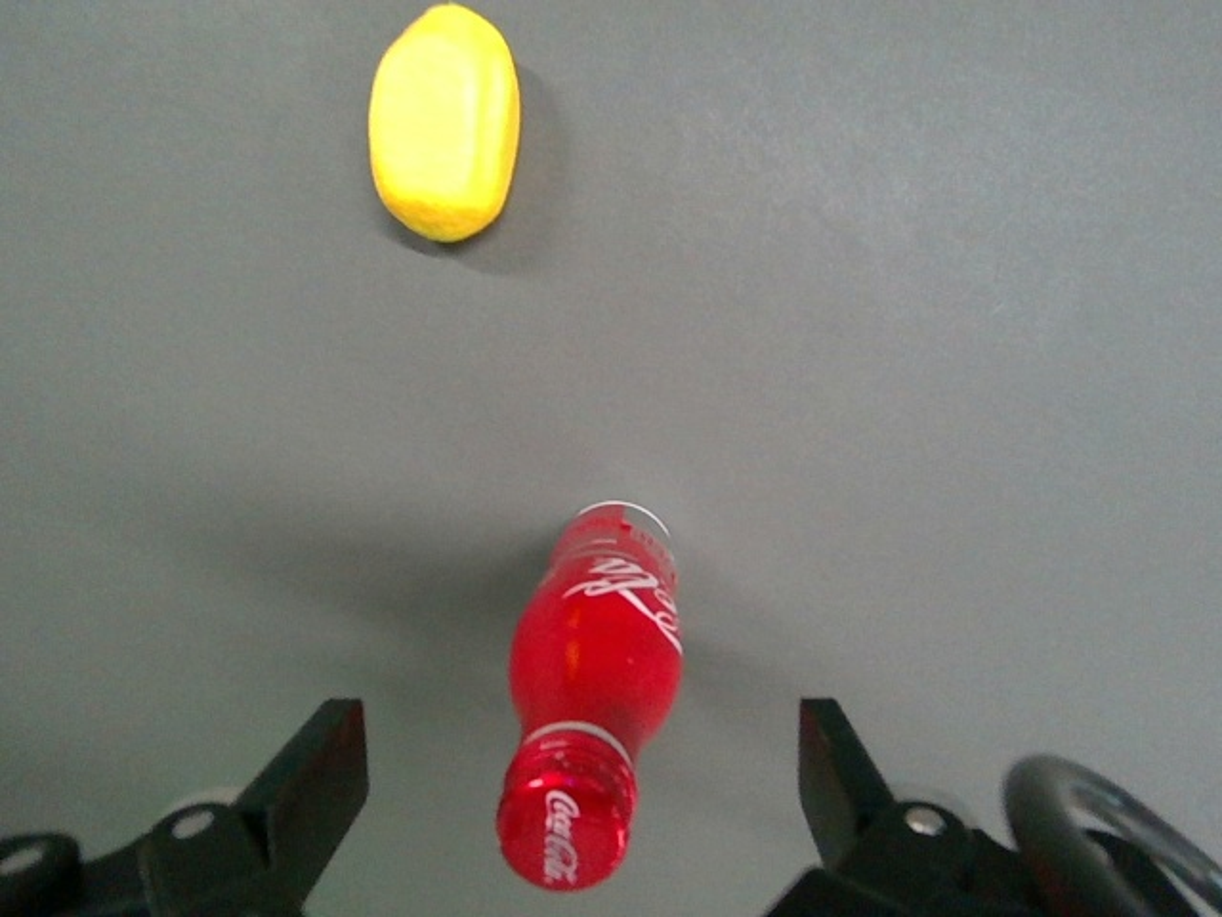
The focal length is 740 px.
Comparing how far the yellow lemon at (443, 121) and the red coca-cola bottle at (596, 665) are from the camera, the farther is the yellow lemon.
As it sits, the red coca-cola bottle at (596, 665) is 19.3 centimetres tall.
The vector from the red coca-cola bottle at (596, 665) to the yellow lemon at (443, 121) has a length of 19.3 centimetres.
